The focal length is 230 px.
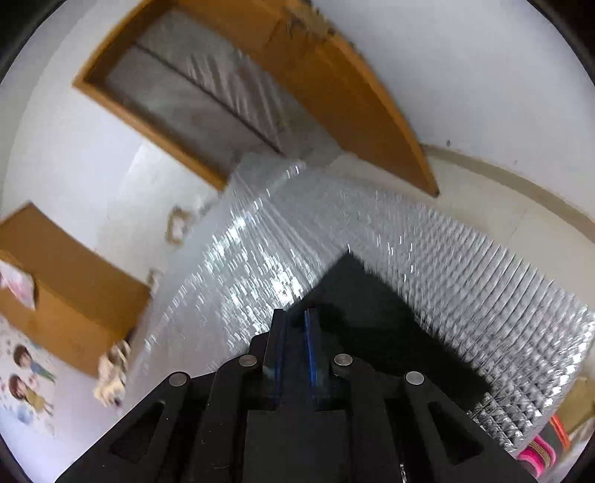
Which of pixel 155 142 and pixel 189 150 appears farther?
pixel 189 150

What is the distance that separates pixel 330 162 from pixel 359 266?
6.012ft

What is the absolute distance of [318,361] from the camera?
0.07 m

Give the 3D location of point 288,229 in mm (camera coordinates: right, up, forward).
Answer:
(-8, 25, 217)

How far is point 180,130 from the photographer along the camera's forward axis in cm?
128.1

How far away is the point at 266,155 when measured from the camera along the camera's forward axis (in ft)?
1.45

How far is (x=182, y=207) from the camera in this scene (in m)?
1.34

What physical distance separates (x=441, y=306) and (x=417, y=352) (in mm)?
23

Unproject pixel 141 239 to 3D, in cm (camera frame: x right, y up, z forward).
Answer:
(-108.3, 11.0, 133.8)

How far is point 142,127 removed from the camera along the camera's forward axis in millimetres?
977

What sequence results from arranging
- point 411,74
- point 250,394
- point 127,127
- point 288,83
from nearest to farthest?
point 250,394 → point 411,74 → point 127,127 → point 288,83

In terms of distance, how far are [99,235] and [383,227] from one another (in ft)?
5.96

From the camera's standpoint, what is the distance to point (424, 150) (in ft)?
3.38

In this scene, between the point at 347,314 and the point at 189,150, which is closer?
the point at 347,314

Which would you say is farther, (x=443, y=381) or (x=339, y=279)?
(x=339, y=279)

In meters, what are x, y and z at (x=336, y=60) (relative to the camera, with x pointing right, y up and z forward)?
(0.136, 0.669, 0.569)

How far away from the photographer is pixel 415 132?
97.5cm

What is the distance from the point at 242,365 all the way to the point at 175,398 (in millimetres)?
27

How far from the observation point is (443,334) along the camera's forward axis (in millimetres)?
81

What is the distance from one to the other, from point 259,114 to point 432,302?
171.8 centimetres

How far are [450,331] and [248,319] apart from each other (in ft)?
0.51

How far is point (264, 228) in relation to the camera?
257mm

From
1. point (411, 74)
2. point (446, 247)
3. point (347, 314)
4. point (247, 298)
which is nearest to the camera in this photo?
point (446, 247)
